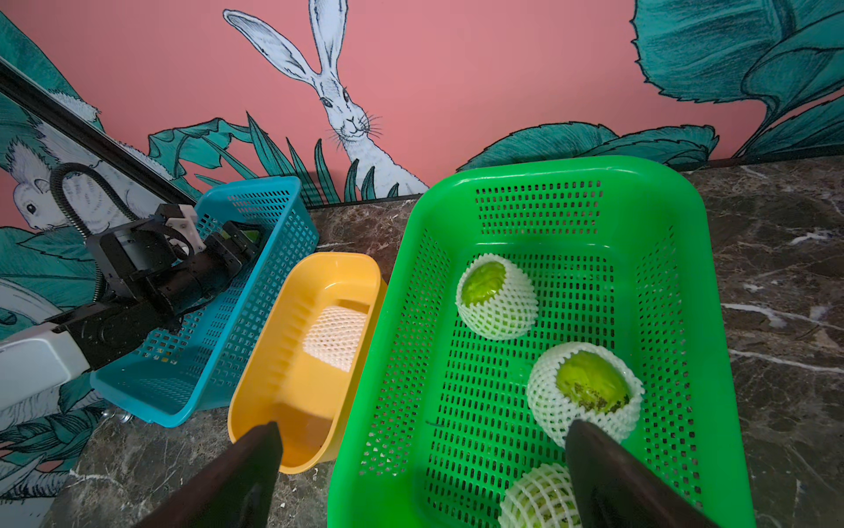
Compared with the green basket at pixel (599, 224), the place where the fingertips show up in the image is lower.
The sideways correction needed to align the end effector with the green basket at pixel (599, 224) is 199 millimetres to the right.
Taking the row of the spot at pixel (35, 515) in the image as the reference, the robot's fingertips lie above it.
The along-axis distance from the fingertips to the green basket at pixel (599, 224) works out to 255 millimetres.
